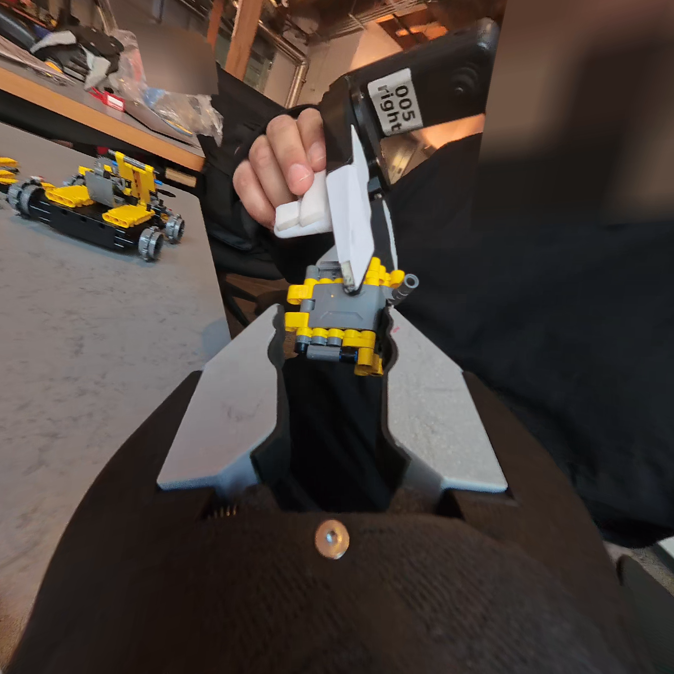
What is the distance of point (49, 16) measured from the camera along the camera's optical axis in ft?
11.09

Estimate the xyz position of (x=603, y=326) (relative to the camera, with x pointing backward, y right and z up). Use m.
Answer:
(-0.209, 0.189, 0.008)

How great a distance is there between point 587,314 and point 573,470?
11.2cm

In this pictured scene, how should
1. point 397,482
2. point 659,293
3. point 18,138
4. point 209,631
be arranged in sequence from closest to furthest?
point 209,631 < point 397,482 < point 659,293 < point 18,138

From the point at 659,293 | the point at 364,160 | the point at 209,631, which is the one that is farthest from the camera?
the point at 659,293

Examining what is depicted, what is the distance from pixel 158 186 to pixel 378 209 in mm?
595

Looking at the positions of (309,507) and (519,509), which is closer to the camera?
(519,509)

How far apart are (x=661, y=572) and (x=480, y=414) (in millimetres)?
2683

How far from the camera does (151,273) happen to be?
1.039ft

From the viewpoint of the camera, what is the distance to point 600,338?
20.7cm

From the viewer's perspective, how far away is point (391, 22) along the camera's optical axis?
403.2cm

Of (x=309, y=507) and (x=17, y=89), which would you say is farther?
(x=17, y=89)

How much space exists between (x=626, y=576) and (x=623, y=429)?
22.1 cm

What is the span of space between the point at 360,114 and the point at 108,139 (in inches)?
25.92

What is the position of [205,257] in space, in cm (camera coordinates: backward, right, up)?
(-41.5, -18.9, 11.5)

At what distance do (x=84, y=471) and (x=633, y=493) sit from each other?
32.8 cm

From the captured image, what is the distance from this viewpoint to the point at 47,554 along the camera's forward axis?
0.12 metres

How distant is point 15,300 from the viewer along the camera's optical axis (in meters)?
0.21

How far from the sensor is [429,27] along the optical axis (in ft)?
12.59

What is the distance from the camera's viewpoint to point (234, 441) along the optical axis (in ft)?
0.23

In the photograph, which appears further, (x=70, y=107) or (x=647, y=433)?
(x=70, y=107)

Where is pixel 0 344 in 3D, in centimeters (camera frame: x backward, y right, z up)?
(-17.8, -20.9, -0.5)

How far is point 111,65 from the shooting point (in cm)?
67.5
